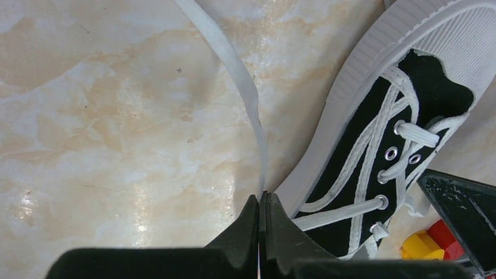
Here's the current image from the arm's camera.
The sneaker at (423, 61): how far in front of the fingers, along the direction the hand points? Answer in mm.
60 millimeters.
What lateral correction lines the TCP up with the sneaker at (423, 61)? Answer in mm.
85 millimeters to the right.
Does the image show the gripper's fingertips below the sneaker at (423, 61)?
Yes.
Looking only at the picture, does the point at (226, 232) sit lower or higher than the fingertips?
Lower.
